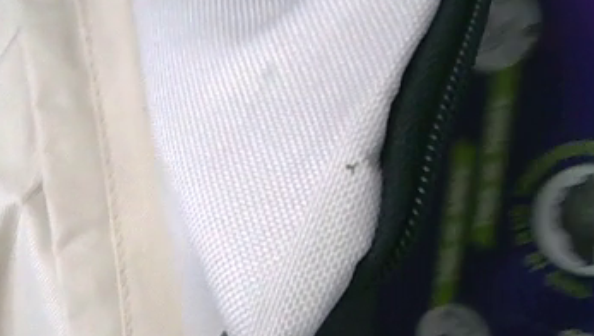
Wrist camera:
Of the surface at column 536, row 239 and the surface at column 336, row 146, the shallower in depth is the surface at column 336, row 146.
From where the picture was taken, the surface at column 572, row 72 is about eighteen centimetres away.
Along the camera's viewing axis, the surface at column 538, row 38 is nineteen centimetres out.
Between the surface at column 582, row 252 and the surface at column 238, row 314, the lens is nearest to the surface at column 238, row 314.
